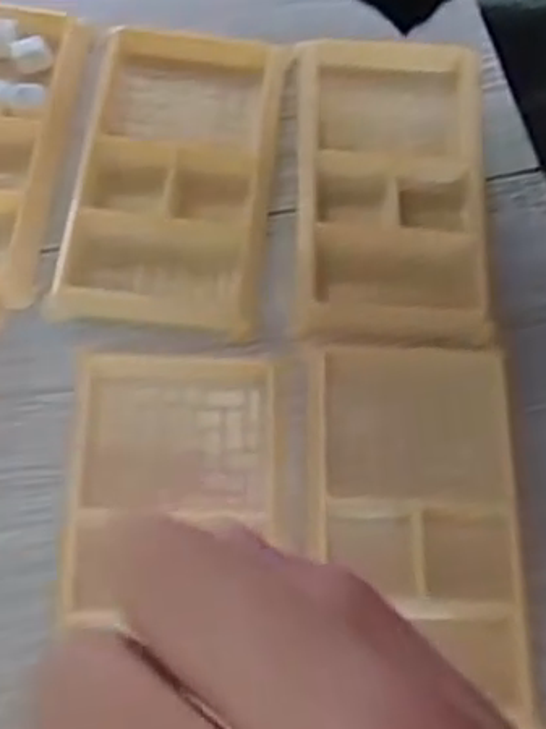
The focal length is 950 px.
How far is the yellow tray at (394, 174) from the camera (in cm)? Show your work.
Opposite edges: (396, 41), (393, 342)
Physical size ~ 12.1 cm
Size in the image = sqrt((396 - 393)**2 + (342 - 41)**2) = 301 px
Distance = focal length * physical size / size in the image = 950 * 12.1 / 301 = 38.2 cm
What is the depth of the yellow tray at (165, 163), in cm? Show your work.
Opposite edges: (186, 32), (149, 323)
Physical size ~ 11.8 cm
Size in the image = sqrt((186 - 149)**2 + (323 - 32)**2) = 293 px
Distance = focal length * physical size / size in the image = 950 * 11.8 / 293 = 38.3 cm
